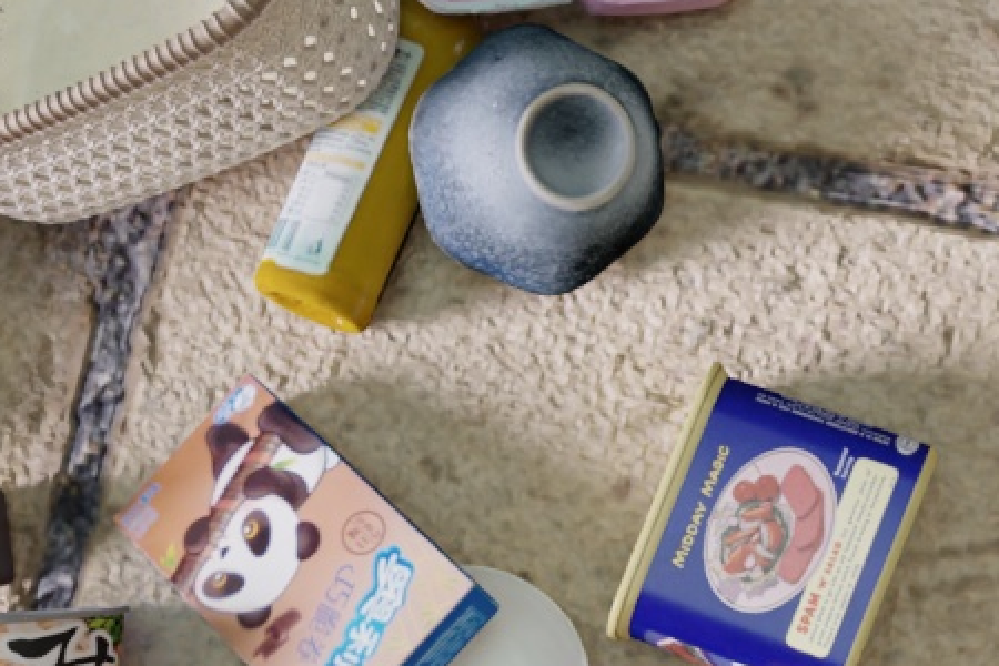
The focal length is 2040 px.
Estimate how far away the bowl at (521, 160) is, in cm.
82.2
